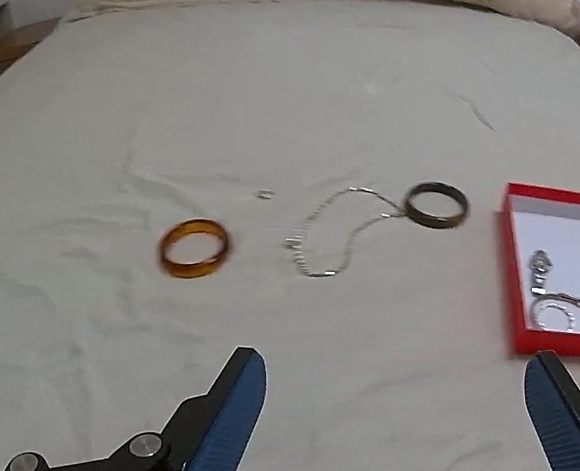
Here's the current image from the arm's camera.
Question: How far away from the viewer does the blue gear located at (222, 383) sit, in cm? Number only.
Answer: blue gear not found

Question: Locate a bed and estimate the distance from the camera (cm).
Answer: (312, 121), 64.9cm

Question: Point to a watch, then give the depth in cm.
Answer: (543, 268), 39.6cm

